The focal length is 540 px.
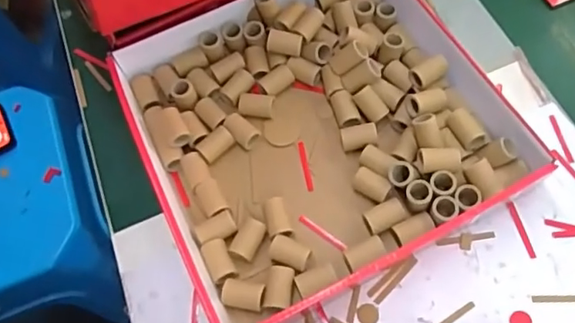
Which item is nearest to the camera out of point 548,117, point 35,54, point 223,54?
point 548,117

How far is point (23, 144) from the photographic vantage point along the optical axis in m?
0.748

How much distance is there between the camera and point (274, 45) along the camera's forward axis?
419 millimetres

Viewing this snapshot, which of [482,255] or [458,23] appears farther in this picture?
[458,23]

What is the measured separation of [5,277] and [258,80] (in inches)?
17.73

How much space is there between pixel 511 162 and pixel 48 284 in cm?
58.2

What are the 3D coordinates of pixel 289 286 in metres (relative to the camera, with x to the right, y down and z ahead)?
(0.002, 0.080, 0.352)

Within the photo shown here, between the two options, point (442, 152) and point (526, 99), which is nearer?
point (442, 152)

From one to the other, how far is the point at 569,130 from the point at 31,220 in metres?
0.618

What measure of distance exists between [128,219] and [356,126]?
0.579ft

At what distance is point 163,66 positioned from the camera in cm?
42.9

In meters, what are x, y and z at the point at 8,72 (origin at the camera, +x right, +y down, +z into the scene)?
(-0.565, -0.181, 1.126)

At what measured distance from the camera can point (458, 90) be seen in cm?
39.0

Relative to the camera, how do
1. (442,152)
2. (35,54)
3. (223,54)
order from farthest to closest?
(35,54), (223,54), (442,152)

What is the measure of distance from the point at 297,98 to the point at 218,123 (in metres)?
0.065

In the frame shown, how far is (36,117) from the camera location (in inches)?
30.20

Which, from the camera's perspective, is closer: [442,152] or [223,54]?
[442,152]

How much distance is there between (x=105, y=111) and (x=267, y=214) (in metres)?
0.165

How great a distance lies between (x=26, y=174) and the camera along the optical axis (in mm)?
720

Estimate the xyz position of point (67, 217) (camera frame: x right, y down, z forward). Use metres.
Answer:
(-0.272, 0.069, 0.695)

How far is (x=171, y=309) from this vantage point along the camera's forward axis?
0.367 metres

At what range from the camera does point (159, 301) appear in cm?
37.1

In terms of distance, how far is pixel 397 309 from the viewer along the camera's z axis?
13.73 inches
